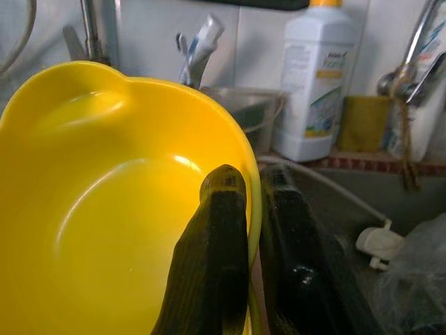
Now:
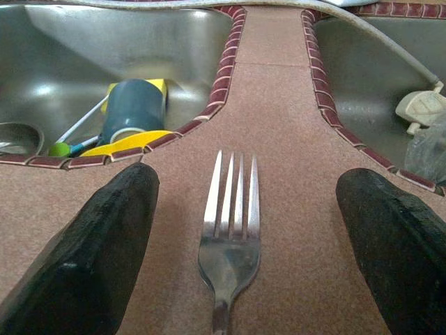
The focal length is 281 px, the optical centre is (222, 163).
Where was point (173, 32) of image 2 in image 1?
hidden
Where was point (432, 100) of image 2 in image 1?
[385, 237]
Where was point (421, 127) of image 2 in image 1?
[381, 261]
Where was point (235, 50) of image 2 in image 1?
hidden
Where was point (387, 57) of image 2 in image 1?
[341, 199]
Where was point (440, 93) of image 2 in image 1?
[391, 229]
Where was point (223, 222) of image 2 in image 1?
out of view
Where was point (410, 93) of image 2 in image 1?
[365, 229]
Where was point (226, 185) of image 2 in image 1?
out of view
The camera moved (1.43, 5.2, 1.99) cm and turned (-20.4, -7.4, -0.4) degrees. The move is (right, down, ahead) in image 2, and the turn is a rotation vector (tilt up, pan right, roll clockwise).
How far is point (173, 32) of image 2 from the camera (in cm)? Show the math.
Same point in image 1: hidden, so can't triangulate
Depth by eye ≈ 40.0 cm
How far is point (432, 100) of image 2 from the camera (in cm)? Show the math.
Same point in image 1: (385, 237)
Lens distortion: small
Corrected for the turn = (385, 237) rotated by (20.4, 7.4, 0.4) degrees = (431, 138)
Shift in y = 138 - 100 = 38 px
Pixels from centre = 138 - 163 = -25 px
Depth = (focal length · move down - pixels from centre · move ahead) / shift = (281 · 5.2 - (-25) · 1.99) / 38 = (1461.2 - (-49.75)) / 38 = 1510.95 / 38 = 39.8 cm
